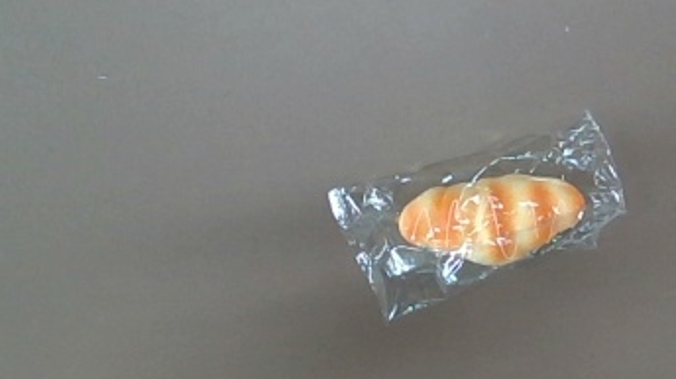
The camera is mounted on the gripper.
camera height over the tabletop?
21.9 in
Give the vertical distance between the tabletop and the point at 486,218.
1.5 in
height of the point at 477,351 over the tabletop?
0.0 in
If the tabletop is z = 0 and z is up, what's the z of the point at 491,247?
1.5 in
